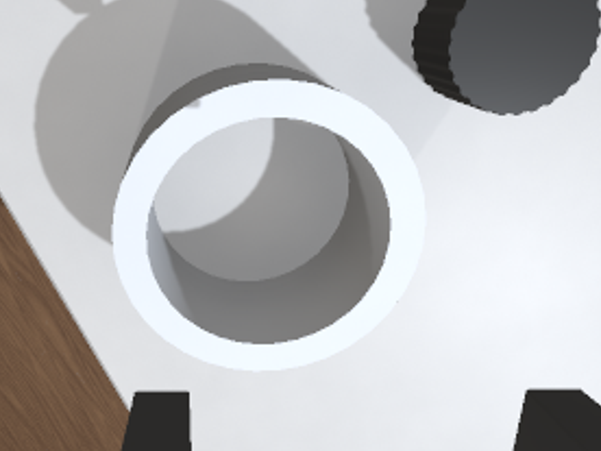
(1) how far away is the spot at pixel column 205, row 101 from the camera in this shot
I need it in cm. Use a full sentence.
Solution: The depth of the spot at pixel column 205, row 101 is 16.6 centimeters.
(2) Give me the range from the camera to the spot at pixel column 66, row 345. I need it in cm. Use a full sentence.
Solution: The image puts the spot at pixel column 66, row 345 at a depth of 103.3 centimeters.
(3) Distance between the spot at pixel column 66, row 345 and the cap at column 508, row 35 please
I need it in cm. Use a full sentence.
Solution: The straight-line distance between the spot at pixel column 66, row 345 and the cap at column 508, row 35 is 101.5 centimeters.
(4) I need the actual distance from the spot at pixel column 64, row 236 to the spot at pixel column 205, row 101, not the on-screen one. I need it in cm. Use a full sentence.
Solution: The distance from the spot at pixel column 64, row 236 to the spot at pixel column 205, row 101 is 9.4 centimeters.
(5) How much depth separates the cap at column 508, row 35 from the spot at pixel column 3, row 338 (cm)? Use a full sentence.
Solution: The depth of the spot at pixel column 3, row 338 minus the depth of the cap at column 508, row 35 comes out to 80.8 centimeters.
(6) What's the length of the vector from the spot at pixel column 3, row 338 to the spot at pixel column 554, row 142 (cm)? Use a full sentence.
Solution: The distance from the spot at pixel column 3, row 338 to the spot at pixel column 554, row 142 is 102.4 centimeters.
